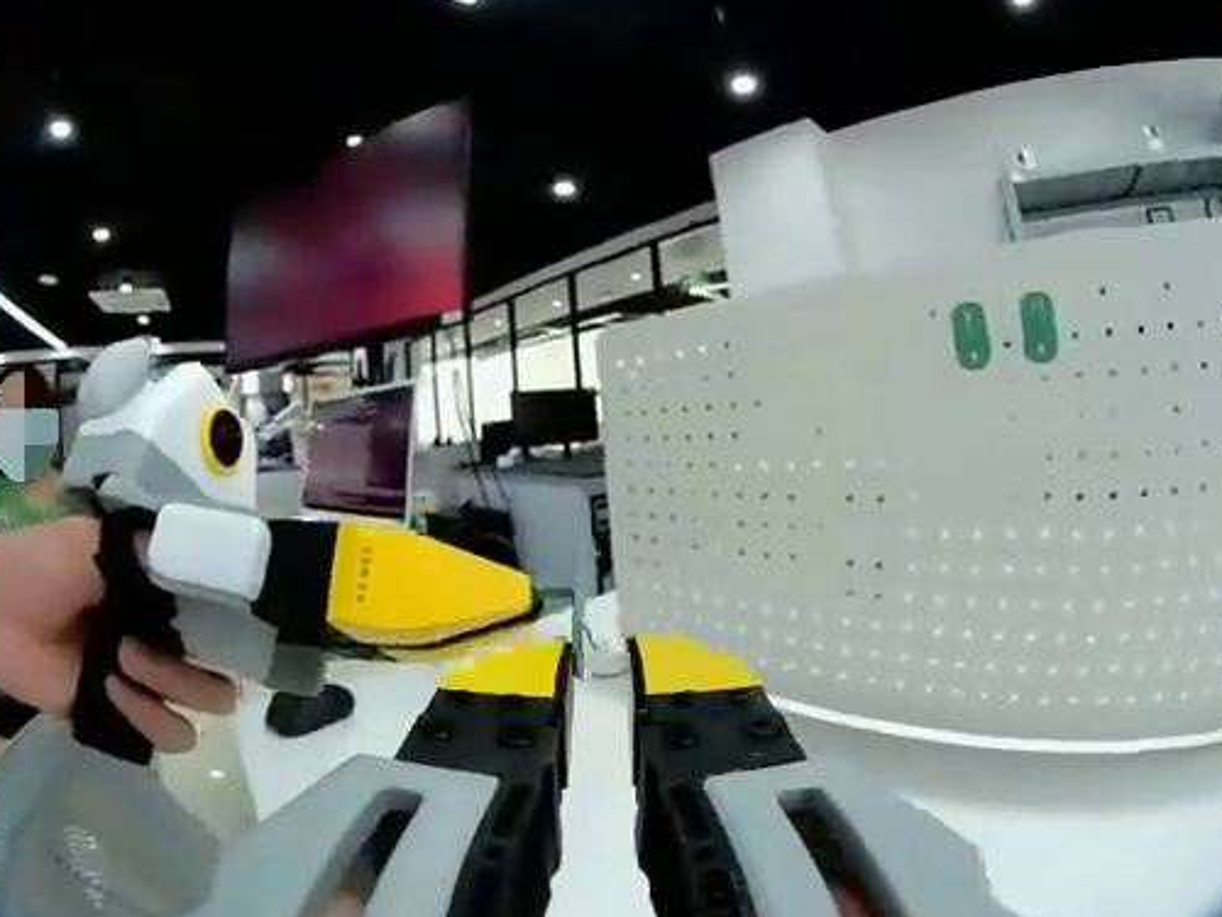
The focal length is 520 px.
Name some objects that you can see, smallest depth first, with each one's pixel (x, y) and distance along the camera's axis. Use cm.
black computer mouse: [287, 715]; 35.5 cm
large wall-mounted screen: [372, 245]; 69.8 cm
computer monitor: [362, 441]; 81.7 cm
computer monitor: [497, 436]; 310.5 cm
computer monitor: [558, 416]; 313.1 cm

